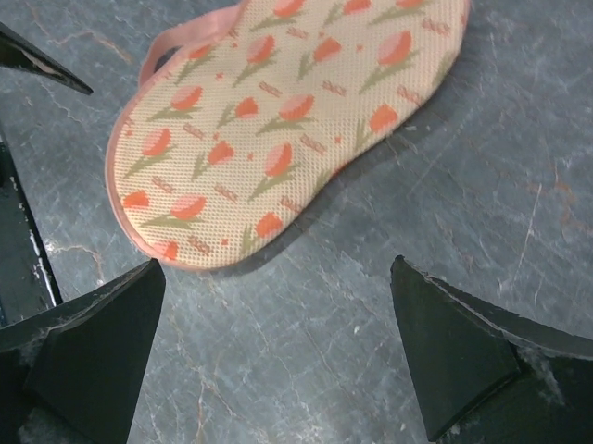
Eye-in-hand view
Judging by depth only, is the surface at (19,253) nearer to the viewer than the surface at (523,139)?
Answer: nope
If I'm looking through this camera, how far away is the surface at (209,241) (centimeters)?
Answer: 30.7 cm
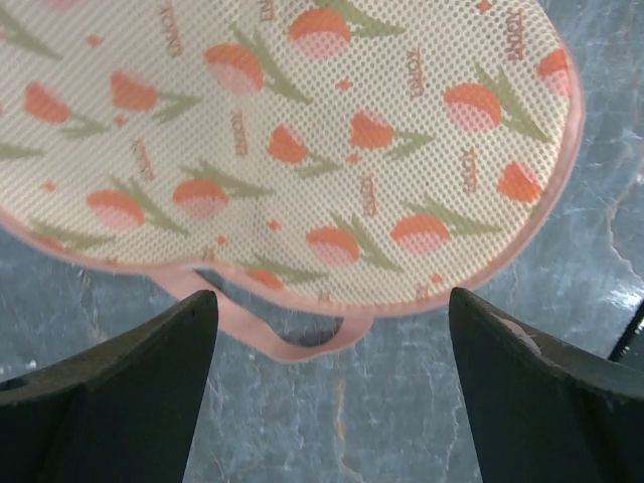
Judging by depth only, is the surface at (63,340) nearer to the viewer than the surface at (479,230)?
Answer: nope
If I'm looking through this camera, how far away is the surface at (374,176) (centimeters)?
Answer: 22.7 cm
